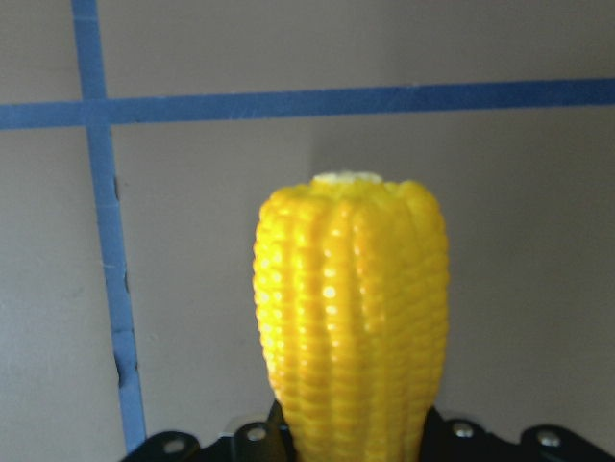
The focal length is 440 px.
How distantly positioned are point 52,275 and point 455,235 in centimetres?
16.7

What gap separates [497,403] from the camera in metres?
0.189

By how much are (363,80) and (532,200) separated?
0.080 m

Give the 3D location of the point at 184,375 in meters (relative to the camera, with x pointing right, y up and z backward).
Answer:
(-0.055, -0.063, -0.193)

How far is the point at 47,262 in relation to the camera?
0.609 feet

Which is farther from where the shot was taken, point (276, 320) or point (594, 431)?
point (594, 431)

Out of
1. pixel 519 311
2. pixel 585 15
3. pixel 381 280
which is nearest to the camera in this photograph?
pixel 381 280

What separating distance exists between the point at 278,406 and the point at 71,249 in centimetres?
11.5

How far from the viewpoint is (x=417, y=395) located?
11.2 centimetres

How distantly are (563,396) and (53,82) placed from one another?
24.3cm

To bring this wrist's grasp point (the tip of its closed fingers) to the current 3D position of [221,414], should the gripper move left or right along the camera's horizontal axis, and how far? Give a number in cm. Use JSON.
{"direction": "left", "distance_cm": 5.2}

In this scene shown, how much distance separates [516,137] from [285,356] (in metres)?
0.122

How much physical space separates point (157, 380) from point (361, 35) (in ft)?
0.541

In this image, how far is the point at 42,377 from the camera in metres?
0.196

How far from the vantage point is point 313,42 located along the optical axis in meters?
0.164

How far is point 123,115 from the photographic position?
0.566ft

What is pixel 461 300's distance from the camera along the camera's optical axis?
0.181 m

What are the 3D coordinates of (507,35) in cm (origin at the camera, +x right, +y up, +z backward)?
(7.1, 7.1, -16.1)

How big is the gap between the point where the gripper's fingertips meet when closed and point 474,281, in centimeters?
6.8

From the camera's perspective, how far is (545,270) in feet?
0.581

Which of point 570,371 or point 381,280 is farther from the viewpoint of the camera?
point 570,371

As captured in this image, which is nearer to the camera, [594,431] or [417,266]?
[417,266]

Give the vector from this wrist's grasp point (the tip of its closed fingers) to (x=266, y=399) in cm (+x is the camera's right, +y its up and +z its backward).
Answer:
(-3.1, -1.5, -3.3)

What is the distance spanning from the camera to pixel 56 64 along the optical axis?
0.170 meters

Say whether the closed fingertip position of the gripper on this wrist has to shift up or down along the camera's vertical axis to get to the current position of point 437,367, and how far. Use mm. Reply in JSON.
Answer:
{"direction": "up", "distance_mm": 23}

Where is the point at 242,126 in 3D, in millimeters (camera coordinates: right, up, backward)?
(-27, 40, -171)

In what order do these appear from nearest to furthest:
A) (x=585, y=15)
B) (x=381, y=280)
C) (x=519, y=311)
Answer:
(x=381, y=280) → (x=585, y=15) → (x=519, y=311)
